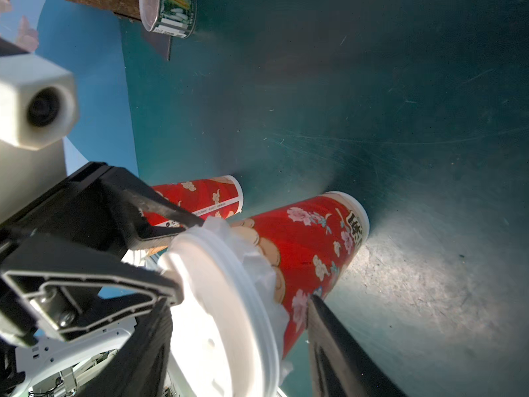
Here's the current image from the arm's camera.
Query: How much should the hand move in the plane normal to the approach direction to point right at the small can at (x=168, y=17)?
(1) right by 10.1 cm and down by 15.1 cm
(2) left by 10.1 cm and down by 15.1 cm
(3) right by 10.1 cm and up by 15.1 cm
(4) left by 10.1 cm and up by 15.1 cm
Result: 4
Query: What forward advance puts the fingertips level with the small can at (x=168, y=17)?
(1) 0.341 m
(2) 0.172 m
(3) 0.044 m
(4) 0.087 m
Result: 1
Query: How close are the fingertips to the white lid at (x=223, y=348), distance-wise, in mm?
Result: 16 mm
